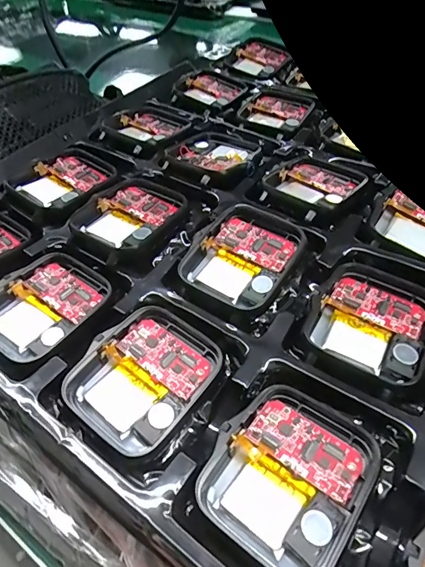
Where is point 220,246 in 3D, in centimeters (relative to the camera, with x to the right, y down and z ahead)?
(0.3, -1.5, 15.9)

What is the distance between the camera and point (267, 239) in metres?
0.157

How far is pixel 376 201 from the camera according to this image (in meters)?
0.163

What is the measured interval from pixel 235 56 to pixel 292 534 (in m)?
0.288

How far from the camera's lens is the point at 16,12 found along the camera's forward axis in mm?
1160

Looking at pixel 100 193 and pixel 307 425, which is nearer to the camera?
pixel 307 425

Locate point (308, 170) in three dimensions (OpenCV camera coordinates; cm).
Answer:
(4.5, -5.4, 19.3)

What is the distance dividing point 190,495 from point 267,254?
87 millimetres

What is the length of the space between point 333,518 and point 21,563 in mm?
944

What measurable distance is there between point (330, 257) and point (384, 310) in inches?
1.07

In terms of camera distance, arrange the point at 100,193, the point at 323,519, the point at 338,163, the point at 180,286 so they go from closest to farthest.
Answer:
the point at 323,519 → the point at 180,286 → the point at 100,193 → the point at 338,163

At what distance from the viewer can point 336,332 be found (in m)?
0.133

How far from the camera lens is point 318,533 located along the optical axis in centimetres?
9.6

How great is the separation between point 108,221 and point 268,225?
6.8 centimetres

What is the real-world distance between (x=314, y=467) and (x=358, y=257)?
0.267 ft

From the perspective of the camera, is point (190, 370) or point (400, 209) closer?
point (190, 370)

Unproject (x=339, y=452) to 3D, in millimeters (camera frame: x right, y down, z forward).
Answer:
(34, 46, 110)

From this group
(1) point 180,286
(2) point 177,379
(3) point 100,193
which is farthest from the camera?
(3) point 100,193

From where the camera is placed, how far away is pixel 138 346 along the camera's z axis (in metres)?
0.132

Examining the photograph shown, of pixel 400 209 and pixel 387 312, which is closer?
pixel 387 312

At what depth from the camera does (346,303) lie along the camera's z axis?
141mm

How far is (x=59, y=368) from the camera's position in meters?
0.124

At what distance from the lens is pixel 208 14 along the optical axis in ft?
2.407
